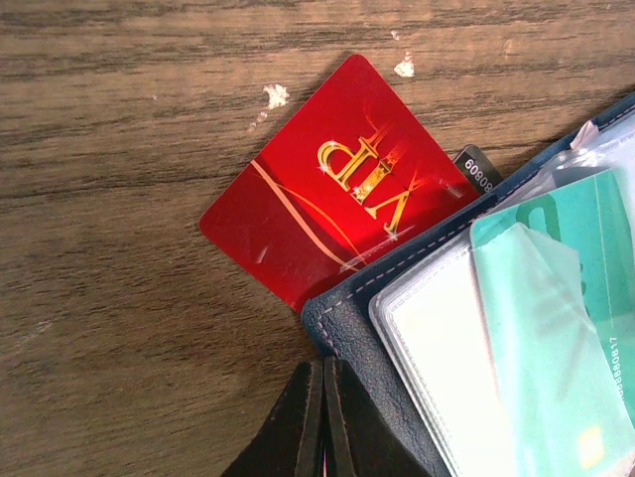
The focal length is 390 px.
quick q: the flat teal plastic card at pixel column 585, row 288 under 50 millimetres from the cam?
no
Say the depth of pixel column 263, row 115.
~86 millimetres
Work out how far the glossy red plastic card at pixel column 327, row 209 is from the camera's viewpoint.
~92 millimetres
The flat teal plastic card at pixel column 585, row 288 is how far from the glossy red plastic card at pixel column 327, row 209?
~73 millimetres
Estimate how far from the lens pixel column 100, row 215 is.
~79 millimetres
